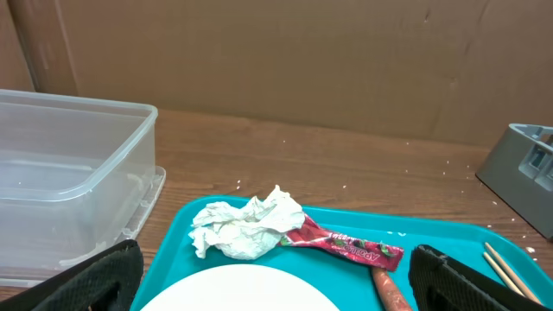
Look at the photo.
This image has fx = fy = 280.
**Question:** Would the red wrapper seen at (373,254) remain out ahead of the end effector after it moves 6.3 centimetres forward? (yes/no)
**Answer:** Yes.

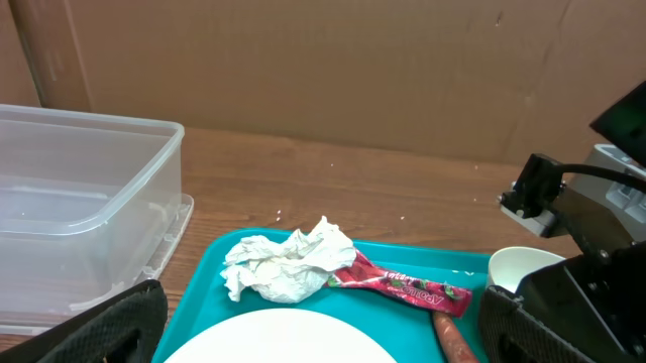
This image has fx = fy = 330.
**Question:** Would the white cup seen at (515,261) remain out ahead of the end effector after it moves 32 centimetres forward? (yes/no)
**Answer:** No.

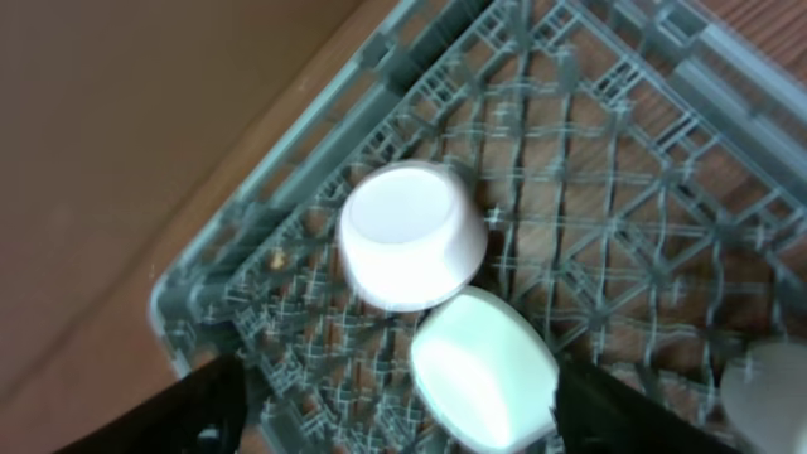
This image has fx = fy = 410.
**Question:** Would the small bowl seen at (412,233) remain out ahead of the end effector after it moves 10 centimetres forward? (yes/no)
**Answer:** Yes.

